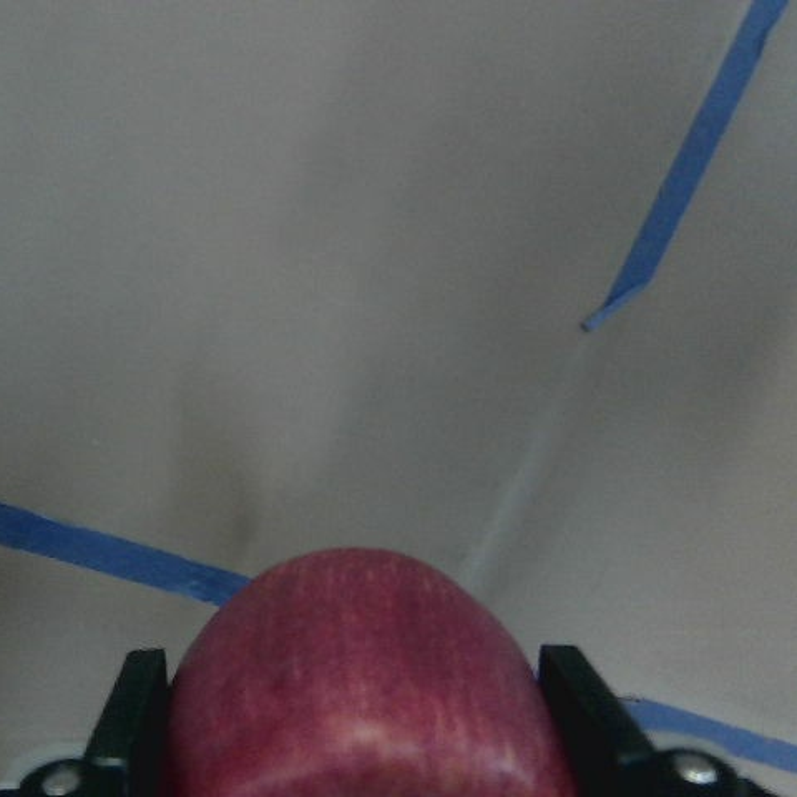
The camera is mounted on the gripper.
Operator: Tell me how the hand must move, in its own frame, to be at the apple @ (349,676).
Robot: Left 0.003 metres, up 0.019 metres, back 0.037 metres
